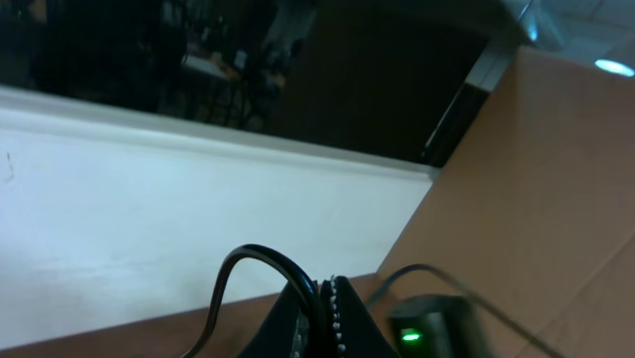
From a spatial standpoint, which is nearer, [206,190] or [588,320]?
[206,190]

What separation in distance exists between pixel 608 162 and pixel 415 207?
0.454 metres

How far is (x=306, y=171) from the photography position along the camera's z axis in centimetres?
62.7

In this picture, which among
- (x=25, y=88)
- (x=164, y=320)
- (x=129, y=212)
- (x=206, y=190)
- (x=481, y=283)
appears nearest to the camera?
(x=25, y=88)

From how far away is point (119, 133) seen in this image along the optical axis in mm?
400

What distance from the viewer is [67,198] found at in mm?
406

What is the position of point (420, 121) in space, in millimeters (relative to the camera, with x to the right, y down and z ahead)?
(272, -153, 861)

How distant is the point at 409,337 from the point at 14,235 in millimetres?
467

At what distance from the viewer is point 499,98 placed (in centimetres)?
82.9

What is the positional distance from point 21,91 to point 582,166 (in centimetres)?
97.6

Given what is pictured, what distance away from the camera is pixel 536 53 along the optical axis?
774 millimetres

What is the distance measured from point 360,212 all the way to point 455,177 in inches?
11.93

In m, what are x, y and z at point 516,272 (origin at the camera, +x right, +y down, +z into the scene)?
(0.483, 0.225, 0.781)

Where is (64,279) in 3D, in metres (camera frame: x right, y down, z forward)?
(-0.362, 0.143, 0.464)

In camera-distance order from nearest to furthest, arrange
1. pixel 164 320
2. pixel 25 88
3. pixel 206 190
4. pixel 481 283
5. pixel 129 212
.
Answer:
1. pixel 25 88
2. pixel 129 212
3. pixel 206 190
4. pixel 164 320
5. pixel 481 283

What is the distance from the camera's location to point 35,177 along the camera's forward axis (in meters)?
0.374

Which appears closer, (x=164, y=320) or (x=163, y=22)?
(x=163, y=22)

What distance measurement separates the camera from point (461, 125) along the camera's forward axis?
2.953ft

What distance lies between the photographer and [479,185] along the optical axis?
856 mm

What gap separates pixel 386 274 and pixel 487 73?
0.656 m

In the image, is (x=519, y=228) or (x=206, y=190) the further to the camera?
(x=519, y=228)

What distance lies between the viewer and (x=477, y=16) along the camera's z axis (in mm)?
768

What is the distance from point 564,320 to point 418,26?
0.714 m
